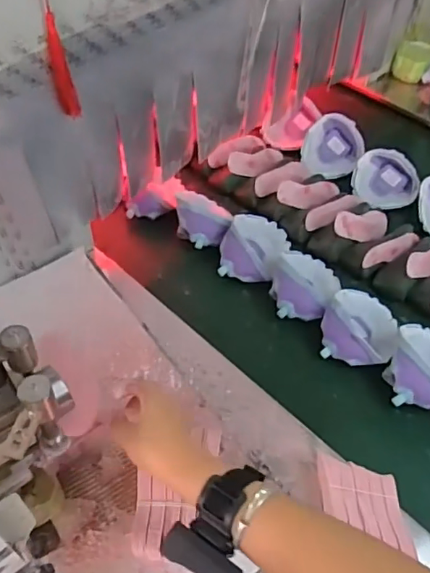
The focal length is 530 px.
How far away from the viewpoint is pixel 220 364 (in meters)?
0.78

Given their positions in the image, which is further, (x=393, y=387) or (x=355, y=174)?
(x=355, y=174)

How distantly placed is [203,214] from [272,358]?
0.951 feet

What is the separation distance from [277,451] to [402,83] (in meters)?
1.07

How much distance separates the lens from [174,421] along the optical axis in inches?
19.32

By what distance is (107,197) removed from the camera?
89.3cm

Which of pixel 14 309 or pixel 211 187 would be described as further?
pixel 211 187

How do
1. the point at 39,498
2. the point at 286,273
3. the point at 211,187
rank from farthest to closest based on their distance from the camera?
the point at 211,187, the point at 286,273, the point at 39,498

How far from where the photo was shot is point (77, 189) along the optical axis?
840 mm

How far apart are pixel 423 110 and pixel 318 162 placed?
1.314ft

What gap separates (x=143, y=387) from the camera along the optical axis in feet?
1.68

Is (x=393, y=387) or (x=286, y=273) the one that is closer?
(x=393, y=387)

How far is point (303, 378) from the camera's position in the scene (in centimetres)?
79.7

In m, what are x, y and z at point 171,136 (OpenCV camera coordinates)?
(-0.076, -0.252, 0.943)

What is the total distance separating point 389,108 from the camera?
50.40 inches

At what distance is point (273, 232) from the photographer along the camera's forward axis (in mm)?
1002

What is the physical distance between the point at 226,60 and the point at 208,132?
12.1cm

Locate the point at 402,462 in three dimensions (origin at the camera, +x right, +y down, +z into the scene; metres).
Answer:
(0.259, 0.245, 0.720)

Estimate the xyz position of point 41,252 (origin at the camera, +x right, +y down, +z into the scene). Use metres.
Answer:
(-0.280, -0.052, 0.850)

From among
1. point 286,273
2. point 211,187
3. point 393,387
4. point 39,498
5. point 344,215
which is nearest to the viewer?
point 39,498

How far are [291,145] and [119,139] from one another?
0.51m

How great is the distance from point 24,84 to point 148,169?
0.30 meters

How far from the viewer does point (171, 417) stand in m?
0.49
